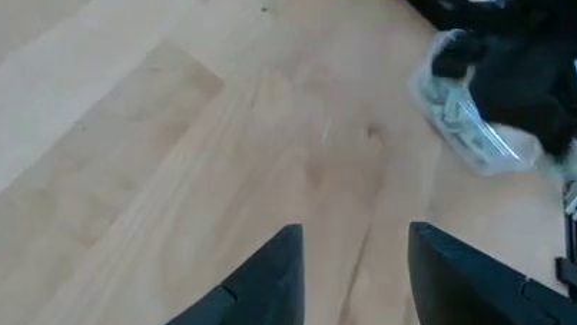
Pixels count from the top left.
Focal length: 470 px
Operator: Check: the spot at pixel 198,36 nearer than 10 centimeters to camera? (Y/N)
Robot: N.
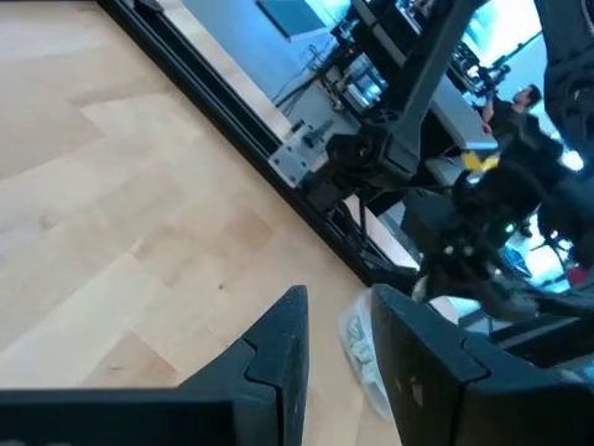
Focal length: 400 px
Operator: Check: the spot at pixel 427,29 nearer than 110 centimeters to camera? (Y/N)
Robot: Y.
